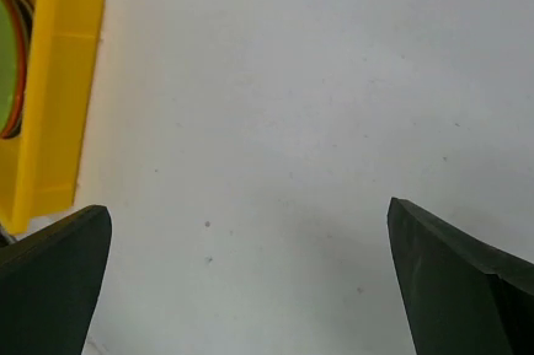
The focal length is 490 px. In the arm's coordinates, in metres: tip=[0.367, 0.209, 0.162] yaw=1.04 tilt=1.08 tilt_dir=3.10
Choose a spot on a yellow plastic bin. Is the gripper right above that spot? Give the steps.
Yellow plastic bin: pixel (23, 175)
Where the gripper would land: (423, 191)
Error right in the image: about -0.339 m
Error up in the image: about 0.007 m
Image right, in the arm's axes = (cos(yaw), sin(yaw)) = (cos(1.04), sin(1.04)) = (0.506, 0.862)
Image up, in the arm's axes = (-sin(yaw), cos(yaw)) = (-0.862, 0.506)
Move = error right * image right + error up * image up = -0.339 * (0.506, 0.862) + 0.007 * (-0.862, 0.506) = (-0.178, -0.289) m
New position = tip + move = (0.367, 0.209) + (-0.178, -0.289) = (0.189, -0.080) m
Length of the move = sqrt((-0.178)^2 + (-0.289)^2) = 0.339 m
Lined up (within 0.02 m)? 0.339 >= 0.02, so no
